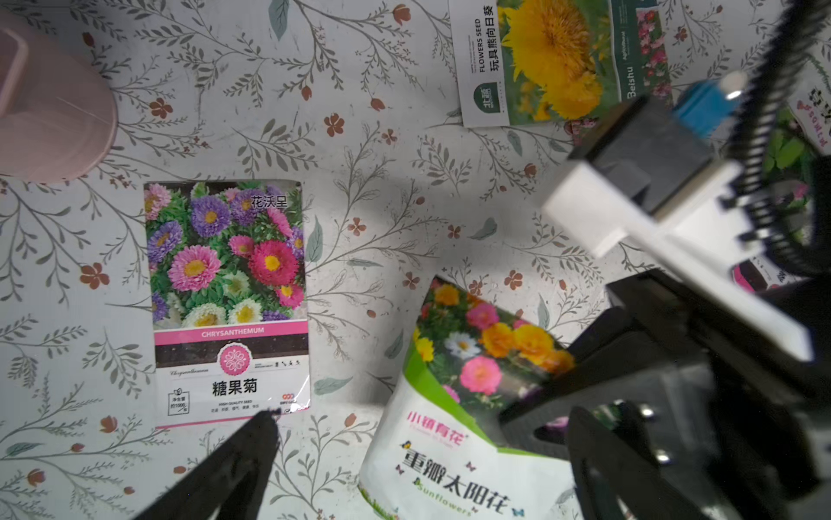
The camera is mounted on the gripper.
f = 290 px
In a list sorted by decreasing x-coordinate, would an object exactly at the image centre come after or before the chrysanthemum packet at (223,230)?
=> before
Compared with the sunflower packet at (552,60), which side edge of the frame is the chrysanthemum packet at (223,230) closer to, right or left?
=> left
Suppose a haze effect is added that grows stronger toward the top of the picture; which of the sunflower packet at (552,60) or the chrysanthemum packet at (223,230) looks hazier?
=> the sunflower packet
